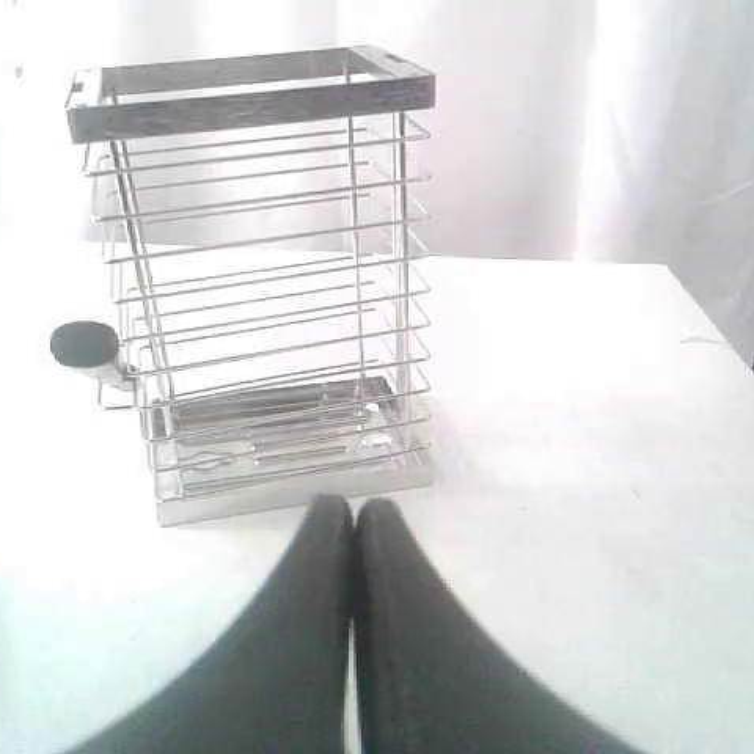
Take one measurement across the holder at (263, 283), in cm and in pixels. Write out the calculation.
Real span ≈ 23.9 cm
Edge pixels: (239, 512), (245, 55)
Apparent span = √((245 - 239)² + (512 - 55)²) = 457 px
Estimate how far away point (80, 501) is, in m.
0.413
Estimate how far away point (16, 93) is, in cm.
67.3
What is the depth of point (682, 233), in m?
0.713
